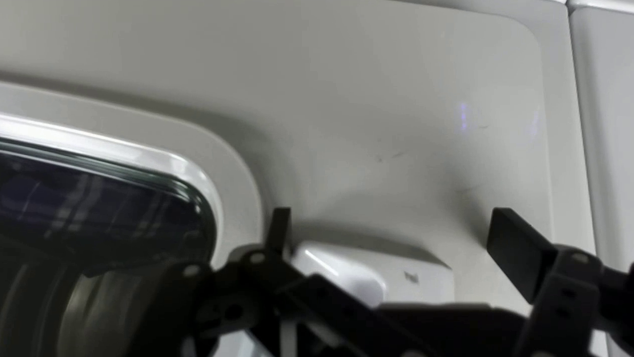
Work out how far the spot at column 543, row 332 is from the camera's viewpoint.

7.6 cm

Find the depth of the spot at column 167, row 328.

8.6 cm

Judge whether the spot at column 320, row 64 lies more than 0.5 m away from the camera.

nope

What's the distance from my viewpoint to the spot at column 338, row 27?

25.0 cm

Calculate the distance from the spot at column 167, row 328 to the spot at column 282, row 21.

21.6 cm

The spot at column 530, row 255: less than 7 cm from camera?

nope

